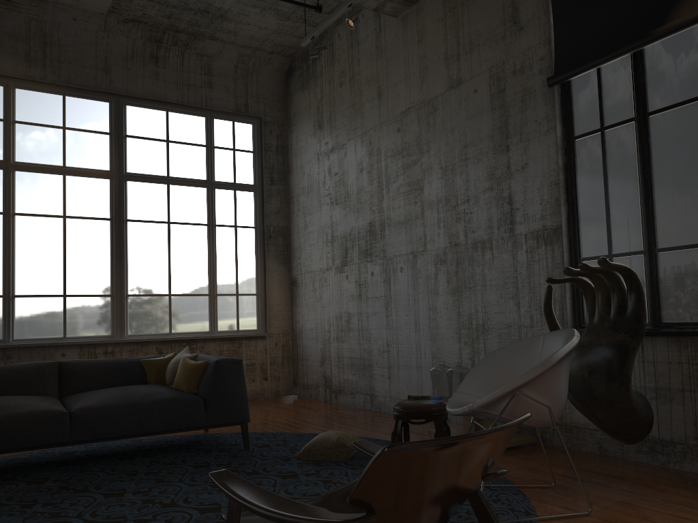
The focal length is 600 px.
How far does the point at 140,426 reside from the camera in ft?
16.1

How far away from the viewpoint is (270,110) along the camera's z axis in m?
9.53

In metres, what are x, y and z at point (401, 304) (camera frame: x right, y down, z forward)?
(0.61, 0.27, 7.03)

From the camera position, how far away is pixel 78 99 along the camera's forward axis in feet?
26.6

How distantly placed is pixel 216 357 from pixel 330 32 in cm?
523

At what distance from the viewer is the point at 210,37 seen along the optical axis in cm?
871

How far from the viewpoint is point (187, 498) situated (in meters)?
3.93

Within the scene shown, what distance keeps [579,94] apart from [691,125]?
1.05m

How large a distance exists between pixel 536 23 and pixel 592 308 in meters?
2.67

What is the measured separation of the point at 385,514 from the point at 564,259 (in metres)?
3.82

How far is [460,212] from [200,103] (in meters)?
4.74

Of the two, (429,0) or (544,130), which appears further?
(429,0)

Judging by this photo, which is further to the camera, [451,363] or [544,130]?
[451,363]

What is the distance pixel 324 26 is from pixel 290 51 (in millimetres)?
2899

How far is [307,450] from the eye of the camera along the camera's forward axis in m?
4.88

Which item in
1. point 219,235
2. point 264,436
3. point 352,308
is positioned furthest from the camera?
point 219,235

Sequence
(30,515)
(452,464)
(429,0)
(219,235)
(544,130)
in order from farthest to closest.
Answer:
(219,235), (429,0), (544,130), (30,515), (452,464)

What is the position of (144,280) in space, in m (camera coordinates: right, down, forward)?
(-2.83, 0.00, 8.39)

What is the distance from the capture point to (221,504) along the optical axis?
3.78m

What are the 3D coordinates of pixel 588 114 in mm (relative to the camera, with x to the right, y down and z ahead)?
(1992, -1383, 5023)

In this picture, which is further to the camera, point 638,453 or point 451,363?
point 451,363

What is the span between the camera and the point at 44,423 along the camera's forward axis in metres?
4.56

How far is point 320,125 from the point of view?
868 cm
